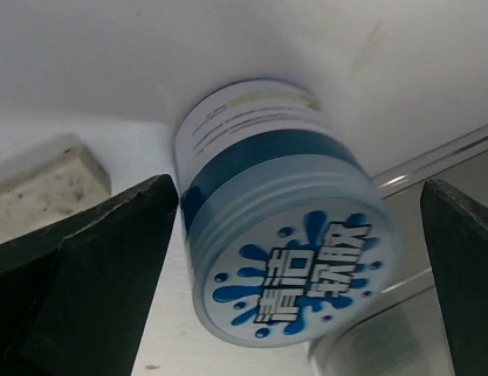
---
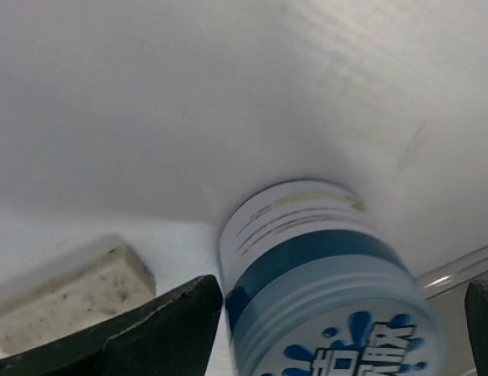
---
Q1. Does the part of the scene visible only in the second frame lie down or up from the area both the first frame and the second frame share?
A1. up

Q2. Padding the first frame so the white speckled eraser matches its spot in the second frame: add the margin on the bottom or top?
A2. top

